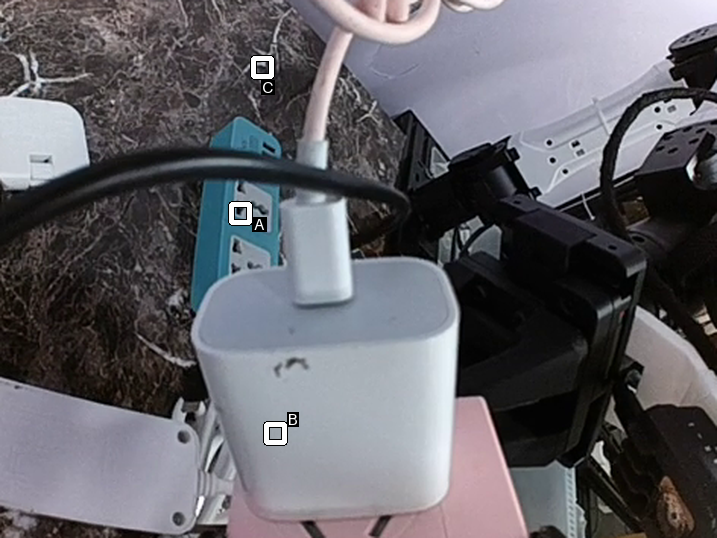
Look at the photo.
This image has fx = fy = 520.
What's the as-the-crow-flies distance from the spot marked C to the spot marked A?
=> 22.5 cm
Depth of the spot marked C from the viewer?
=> 49.1 cm
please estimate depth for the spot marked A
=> 33.9 cm
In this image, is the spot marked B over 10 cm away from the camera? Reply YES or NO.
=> NO
